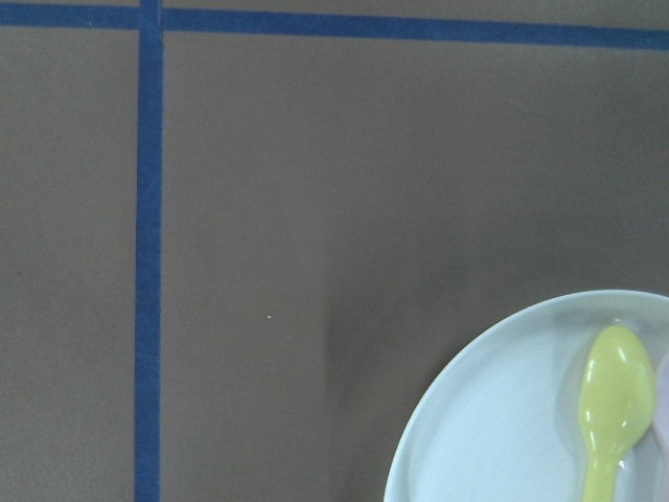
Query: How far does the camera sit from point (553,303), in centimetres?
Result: 20.3 centimeters
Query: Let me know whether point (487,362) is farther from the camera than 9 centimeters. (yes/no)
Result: yes
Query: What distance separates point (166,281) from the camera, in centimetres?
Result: 19.8 centimeters
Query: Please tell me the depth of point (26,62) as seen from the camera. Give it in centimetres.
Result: 19.5 centimeters
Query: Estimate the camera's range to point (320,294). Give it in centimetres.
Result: 20.4 centimeters
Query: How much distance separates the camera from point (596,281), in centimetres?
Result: 21.7 centimeters
